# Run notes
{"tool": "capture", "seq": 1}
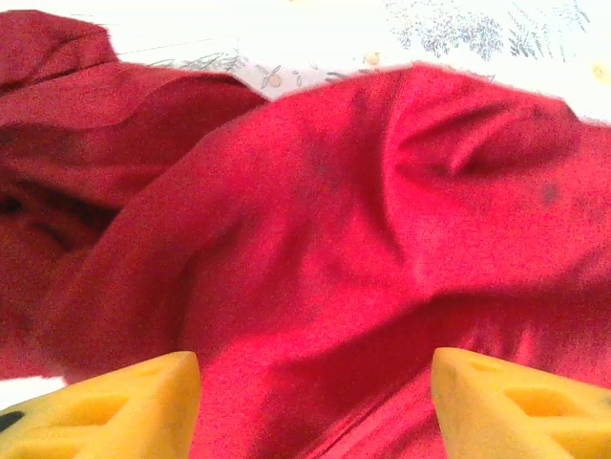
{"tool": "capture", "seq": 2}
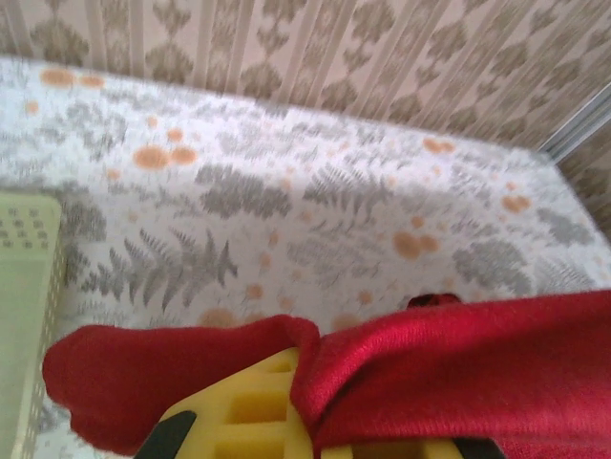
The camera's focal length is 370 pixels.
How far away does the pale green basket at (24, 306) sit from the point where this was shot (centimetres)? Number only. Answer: 33.3
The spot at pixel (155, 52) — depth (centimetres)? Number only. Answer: 53.7
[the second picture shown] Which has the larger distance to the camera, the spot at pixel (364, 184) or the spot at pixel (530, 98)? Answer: spot at pixel (530, 98)
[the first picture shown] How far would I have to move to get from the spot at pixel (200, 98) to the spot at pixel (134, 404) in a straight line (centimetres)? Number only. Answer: 16.2
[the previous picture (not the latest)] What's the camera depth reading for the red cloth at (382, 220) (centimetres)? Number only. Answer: 14.8
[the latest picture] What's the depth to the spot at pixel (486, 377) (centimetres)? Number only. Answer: 6.4
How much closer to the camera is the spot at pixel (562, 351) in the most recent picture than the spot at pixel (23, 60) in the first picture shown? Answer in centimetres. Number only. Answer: 11.2
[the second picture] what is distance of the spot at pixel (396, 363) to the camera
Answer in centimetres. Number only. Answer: 7.0
